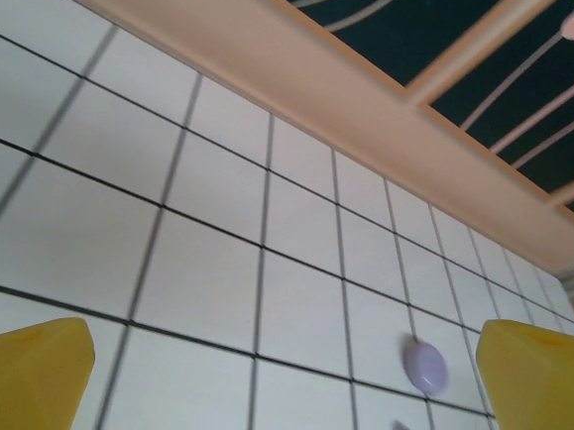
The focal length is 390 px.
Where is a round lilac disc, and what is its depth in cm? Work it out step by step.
Location: (425, 368)
Endpoints: (426, 343), (426, 393)
Apparent size = 393 - 343 = 50 px
True size ≈ 4.7 cm
Depth = focal length × true size / apparent size = 390 × 4.7 / 50 = 36.7 cm
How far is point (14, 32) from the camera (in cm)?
33.3
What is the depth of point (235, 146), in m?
0.422
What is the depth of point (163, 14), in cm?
44.2
